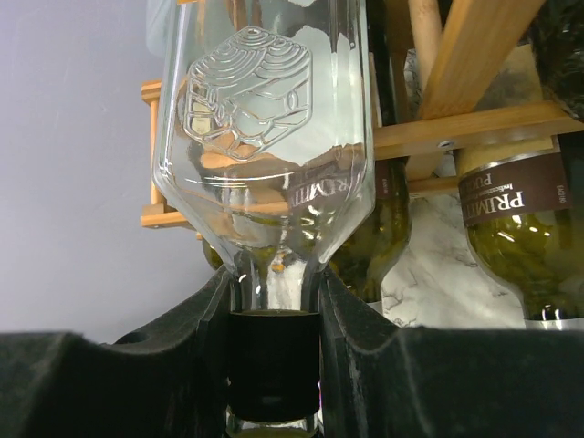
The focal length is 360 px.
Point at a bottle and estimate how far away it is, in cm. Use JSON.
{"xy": [265, 151], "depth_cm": 11.4}
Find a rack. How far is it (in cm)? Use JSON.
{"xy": [461, 58], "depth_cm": 11.0}
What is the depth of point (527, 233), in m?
0.173
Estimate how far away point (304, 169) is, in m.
0.115
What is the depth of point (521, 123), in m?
0.143
